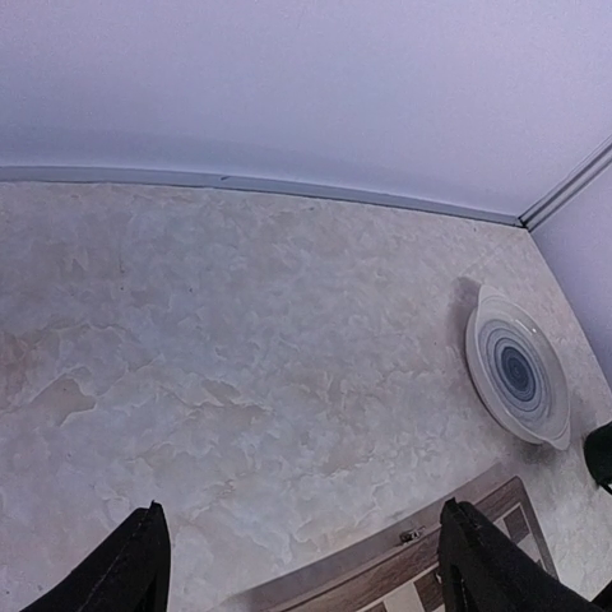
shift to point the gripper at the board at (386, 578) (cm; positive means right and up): +6.1, -20.1
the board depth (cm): 27.0
